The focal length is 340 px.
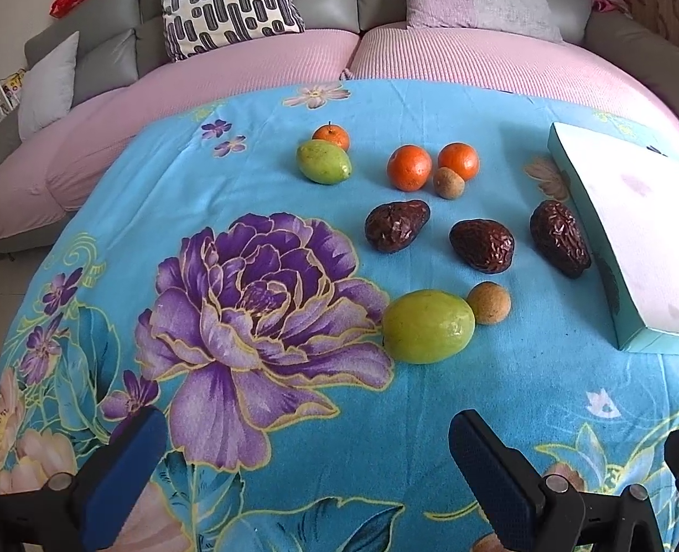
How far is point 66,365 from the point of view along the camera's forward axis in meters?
0.199

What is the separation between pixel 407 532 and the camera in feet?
0.405

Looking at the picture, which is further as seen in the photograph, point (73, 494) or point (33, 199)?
point (33, 199)

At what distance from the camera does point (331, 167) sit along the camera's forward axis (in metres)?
0.277

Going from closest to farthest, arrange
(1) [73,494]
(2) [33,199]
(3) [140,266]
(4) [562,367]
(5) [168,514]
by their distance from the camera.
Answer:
1. (1) [73,494]
2. (5) [168,514]
3. (4) [562,367]
4. (3) [140,266]
5. (2) [33,199]

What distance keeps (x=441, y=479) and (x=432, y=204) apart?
19.7 cm

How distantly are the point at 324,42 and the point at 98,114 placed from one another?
60.4 centimetres

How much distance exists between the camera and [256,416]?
0.171 meters

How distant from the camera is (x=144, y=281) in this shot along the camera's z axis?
24.2 centimetres

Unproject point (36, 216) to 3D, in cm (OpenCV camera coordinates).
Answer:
(-88.8, -20.9, 70.1)

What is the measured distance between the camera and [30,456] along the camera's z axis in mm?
151

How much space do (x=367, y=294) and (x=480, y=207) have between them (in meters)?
0.123

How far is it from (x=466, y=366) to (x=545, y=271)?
0.098 meters

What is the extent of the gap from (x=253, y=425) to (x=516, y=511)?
5.64 inches

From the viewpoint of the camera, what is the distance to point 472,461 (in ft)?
0.288

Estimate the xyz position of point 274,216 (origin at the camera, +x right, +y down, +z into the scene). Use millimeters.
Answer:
(-52, -49, 269)

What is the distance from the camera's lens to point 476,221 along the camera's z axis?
8.06 inches

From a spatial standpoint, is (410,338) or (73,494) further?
(410,338)

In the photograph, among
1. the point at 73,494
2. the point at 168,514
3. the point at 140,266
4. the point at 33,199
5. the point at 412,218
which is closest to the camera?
the point at 73,494

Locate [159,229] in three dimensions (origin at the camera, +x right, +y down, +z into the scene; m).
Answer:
(-0.163, -0.046, 0.279)

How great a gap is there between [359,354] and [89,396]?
19.4 centimetres

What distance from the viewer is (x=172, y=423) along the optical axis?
169 millimetres
